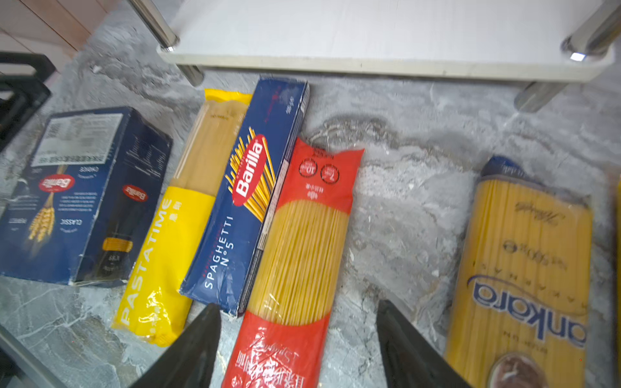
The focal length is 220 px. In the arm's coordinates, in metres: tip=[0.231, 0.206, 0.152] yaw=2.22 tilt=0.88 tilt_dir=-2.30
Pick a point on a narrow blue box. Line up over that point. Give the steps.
Narrow blue box: pixel (221, 275)
Spot straight below the gripper: (321, 298)
Gap right in the picture ≈ -0.095 m
Gap up in the picture ≈ 0.020 m
Picture right, in the arm's axes = (cos(yaw), sin(yaw)) = (cos(2.22), sin(2.22)) = (-0.605, 0.797)
Picture up, in the arm's axes = (-sin(yaw), cos(yaw)) = (-0.797, -0.605)
Move = gap right × picture right + gap up × picture up = -0.095 × (-0.605, 0.797) + 0.020 × (-0.797, -0.605) = (0.042, -0.088) m
New position = tip + move = (0.231, 0.206) + (0.042, -0.088) = (0.273, 0.118) m
Length of the move = √(0.042² + (-0.088)²) = 0.098 m
Lined up before moving (within 0.02 m)? 0.098 ≥ 0.02, so no
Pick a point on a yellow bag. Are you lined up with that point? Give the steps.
Yellow bag: pixel (152, 313)
Spot straight below the gripper: (321, 298)
Gap right in the picture ≈ -0.173 m
Gap up in the picture ≈ -0.013 m
Picture right, in the arm's axes = (cos(yaw), sin(yaw)) = (cos(2.22), sin(2.22)) = (-0.605, 0.797)
Picture up, in the arm's axes = (-sin(yaw), cos(yaw)) = (-0.797, -0.605)
Move = gap right × picture right + gap up × picture up = -0.173 × (-0.605, 0.797) + (-0.013) × (-0.797, -0.605) = (0.115, -0.130) m
New position = tip + move = (0.231, 0.206) + (0.115, -0.130) = (0.346, 0.076) m
Length of the move = √(0.115² + (-0.130)²) = 0.174 m
Lined up (within 0.02 m)? 0.174 ≥ 0.02, so no
